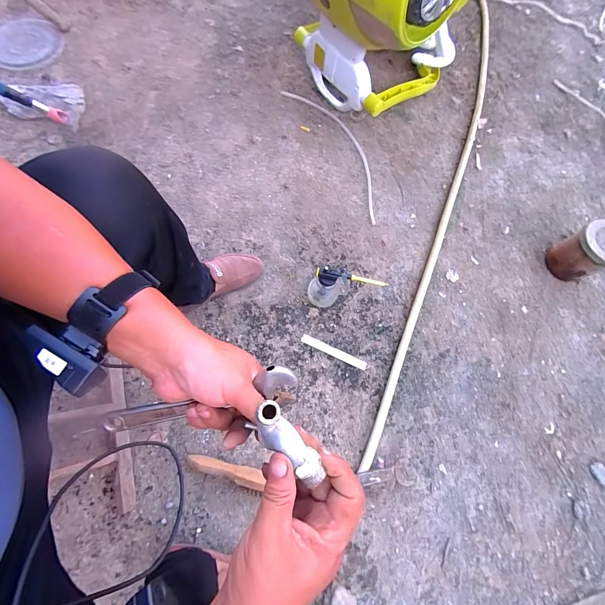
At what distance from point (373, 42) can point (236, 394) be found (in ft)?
2.790

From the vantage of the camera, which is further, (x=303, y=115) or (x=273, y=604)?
(x=303, y=115)

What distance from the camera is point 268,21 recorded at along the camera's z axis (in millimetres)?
1098

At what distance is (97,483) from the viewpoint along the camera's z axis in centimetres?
66.3

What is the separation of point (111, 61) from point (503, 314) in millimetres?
1557

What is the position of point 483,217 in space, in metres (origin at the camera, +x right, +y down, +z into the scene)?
(0.521, -0.243, 0.877)

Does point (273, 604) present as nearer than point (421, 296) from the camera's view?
Yes

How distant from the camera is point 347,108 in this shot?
939mm

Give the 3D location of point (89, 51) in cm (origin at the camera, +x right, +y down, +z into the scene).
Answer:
(-79.0, -93.2, 113.3)

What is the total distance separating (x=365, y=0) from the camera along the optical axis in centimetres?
60.3

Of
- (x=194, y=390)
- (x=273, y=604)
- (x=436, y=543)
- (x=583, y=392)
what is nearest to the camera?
(x=273, y=604)

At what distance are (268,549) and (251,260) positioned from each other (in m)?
0.673

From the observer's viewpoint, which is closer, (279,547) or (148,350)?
(279,547)

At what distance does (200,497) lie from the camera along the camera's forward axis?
2.177ft

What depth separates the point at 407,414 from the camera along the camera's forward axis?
723 mm

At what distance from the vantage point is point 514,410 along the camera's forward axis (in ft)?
2.387

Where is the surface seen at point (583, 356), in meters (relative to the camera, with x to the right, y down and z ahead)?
(0.701, 0.134, 0.763)

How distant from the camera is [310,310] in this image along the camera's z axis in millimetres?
799

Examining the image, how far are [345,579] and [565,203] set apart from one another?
110.7 cm

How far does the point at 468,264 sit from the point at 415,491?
1.909 ft

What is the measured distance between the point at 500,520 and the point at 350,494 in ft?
2.165

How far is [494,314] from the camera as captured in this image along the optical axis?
79.2cm

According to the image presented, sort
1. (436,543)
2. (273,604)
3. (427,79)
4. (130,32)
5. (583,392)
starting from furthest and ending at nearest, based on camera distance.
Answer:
(130,32), (427,79), (583,392), (436,543), (273,604)
